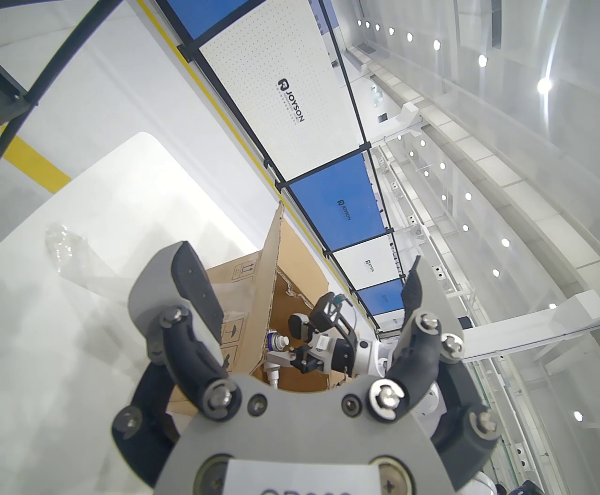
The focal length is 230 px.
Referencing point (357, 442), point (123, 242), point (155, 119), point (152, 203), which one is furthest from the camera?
point (155, 119)

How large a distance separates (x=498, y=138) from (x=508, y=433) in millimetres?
7279

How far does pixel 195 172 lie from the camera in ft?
5.094

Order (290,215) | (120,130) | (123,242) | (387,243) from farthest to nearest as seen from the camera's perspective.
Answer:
(387,243) → (290,215) → (120,130) → (123,242)

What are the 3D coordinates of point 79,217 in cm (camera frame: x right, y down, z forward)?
(-32.0, -4.4, 30.1)

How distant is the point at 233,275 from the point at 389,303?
508.9 centimetres

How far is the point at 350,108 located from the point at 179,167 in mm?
2203

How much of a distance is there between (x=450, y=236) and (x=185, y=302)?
26.640ft

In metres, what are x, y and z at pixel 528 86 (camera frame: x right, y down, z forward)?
(4.211, -3.063, 3.730)

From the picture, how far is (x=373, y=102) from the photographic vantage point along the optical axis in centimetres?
706.7

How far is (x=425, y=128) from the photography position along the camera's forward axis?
6.780 metres

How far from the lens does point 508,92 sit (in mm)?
4197

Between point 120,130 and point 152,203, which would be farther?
point 120,130

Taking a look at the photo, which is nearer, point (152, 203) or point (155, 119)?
point (152, 203)

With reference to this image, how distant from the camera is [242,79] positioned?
2011 mm

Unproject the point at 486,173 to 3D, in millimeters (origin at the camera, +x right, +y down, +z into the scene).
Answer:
(4367, -1798, 5172)

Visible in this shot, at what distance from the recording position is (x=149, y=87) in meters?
1.396

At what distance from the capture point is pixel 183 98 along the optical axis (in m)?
1.690

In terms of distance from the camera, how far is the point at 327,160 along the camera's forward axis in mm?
2575

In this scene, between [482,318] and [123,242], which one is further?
[482,318]

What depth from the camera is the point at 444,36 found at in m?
4.984

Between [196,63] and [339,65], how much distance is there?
1.352 meters

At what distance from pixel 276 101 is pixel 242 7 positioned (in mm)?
737
